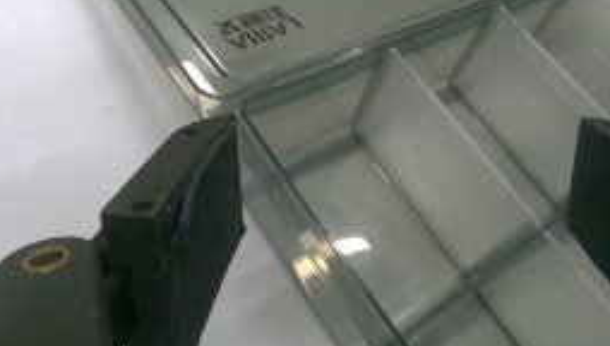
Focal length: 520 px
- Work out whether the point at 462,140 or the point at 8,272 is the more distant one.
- the point at 462,140
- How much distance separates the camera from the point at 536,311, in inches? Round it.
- 5 inches
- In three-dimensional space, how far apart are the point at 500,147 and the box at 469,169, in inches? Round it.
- 2 inches
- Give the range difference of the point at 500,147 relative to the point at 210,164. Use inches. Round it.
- 4 inches
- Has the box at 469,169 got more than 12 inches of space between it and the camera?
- no
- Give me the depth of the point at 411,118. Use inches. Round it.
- 6 inches
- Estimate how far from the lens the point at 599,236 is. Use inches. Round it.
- 3 inches
